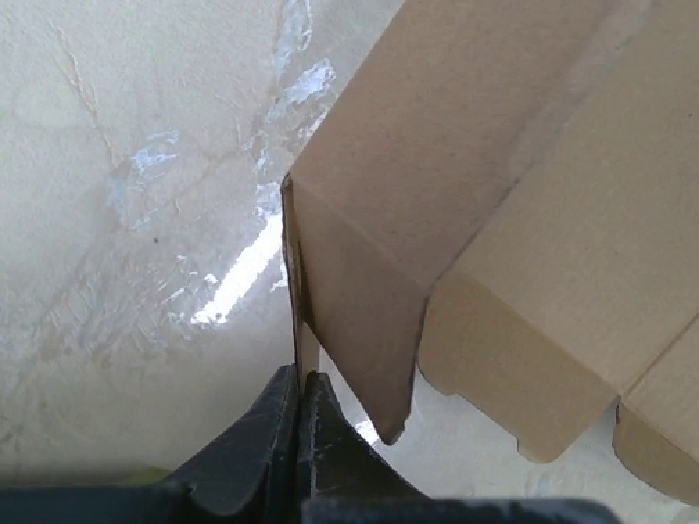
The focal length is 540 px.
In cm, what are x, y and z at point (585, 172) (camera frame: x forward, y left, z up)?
(19.6, -8.4, 3.2)

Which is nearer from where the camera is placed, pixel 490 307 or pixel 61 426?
pixel 490 307

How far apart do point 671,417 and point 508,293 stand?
82mm

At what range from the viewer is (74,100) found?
0.741ft

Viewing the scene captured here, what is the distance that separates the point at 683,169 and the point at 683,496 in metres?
0.134

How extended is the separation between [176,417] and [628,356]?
7.69 inches

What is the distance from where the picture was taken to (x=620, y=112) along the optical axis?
19.3cm

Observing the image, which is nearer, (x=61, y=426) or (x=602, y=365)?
(x=602, y=365)

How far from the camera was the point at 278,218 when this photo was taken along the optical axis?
22.7cm

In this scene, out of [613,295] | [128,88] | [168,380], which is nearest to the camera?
[613,295]

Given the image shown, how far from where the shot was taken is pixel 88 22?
21.9 cm

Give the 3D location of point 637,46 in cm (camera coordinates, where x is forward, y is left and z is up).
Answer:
(19.0, -9.8, 7.4)

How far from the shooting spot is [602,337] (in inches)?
7.94

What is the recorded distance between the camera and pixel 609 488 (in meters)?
0.234

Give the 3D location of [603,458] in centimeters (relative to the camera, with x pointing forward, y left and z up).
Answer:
(23.1, -11.0, -8.5)

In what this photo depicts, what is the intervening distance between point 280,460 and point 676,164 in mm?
180

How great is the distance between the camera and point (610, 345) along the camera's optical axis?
0.202 metres

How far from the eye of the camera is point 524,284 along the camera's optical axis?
200 millimetres

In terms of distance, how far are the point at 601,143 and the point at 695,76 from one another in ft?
0.123

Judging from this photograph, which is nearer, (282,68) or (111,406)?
(282,68)

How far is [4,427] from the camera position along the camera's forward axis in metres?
0.260

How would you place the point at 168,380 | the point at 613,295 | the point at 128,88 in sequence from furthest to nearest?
the point at 168,380 > the point at 128,88 > the point at 613,295

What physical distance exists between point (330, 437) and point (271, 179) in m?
0.149
